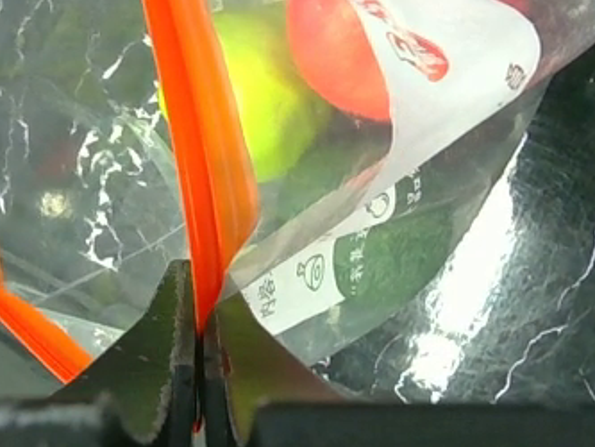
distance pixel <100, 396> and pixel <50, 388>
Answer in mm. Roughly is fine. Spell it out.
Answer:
Four hundred forty-four millimetres
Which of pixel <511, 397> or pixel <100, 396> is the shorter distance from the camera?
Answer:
Pixel <100, 396>
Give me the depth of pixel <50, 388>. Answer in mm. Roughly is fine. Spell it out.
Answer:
Four hundred eighty-three millimetres
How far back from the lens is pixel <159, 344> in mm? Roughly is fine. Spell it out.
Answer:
Ninety-five millimetres
